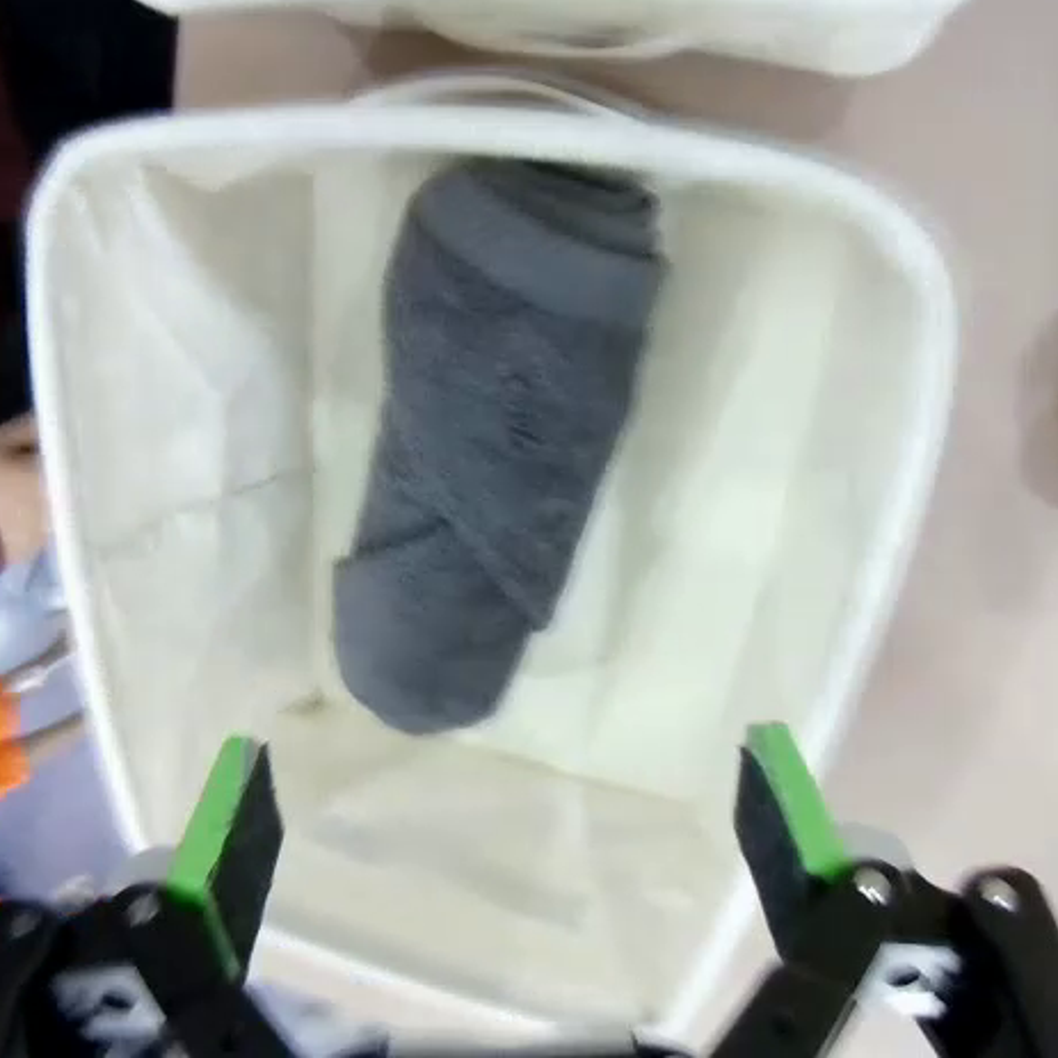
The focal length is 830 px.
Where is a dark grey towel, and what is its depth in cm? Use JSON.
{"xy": [497, 439], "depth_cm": 24.7}
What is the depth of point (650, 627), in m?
0.330
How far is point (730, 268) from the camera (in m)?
0.264
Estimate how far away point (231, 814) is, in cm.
11.2
